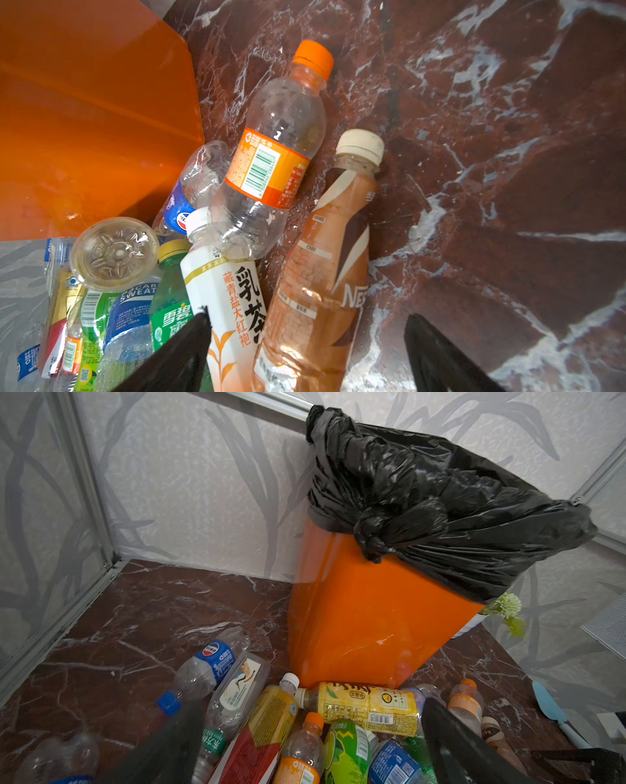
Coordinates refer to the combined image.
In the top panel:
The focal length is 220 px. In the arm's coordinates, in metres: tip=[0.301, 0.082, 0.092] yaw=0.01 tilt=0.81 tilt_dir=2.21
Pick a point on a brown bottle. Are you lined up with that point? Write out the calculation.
Brown bottle: at (322, 271)
Going straight down, the gripper lands at: (334, 302)
Gap right in the picture ~ -0.006 m
Gap up in the picture ~ 0.016 m
Picture right, in the arm's axes = (cos(yaw), sin(yaw)) = (cos(0.01), sin(0.01)) = (1.000, 0.010)
Picture up, in the arm's axes = (-sin(yaw), cos(yaw)) = (-0.010, 1.000)
Move = gap right * picture right + gap up * picture up = -0.006 * (1.000, 0.010) + 0.016 * (-0.010, 1.000) = (-0.006, 0.016) m
Target = tip + move = (0.301, 0.082) + (-0.006, 0.016) = (0.295, 0.098) m
Length of the move = sqrt((-0.006)**2 + 0.016**2) = 0.017 m
Lined up (within 0.02 m)? 0.017 < 0.02, so yes
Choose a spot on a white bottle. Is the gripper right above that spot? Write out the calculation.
White bottle: at (227, 297)
Going straight down, the gripper lands at: (334, 302)
Gap right in the picture ~ -0.087 m
Gap up in the picture ~ -0.008 m, ignoring height (the point only appears above the landing spot because of the viewpoint)
Picture right, in the arm's axes = (cos(yaw), sin(yaw)) = (cos(0.01), sin(0.01)) = (1.000, 0.010)
Picture up, in the arm's axes = (-sin(yaw), cos(yaw)) = (-0.010, 1.000)
Move = gap right * picture right + gap up * picture up = -0.087 * (1.000, 0.010) + (-0.008) * (-0.010, 1.000) = (-0.087, -0.009) m
Target = tip + move = (0.301, 0.082) + (-0.087, -0.009) = (0.214, 0.073) m
Length of the move = sqrt((-0.087)**2 + (-0.009)**2) = 0.087 m
Lined up (within 0.02 m)? 0.087 >= 0.02, so no
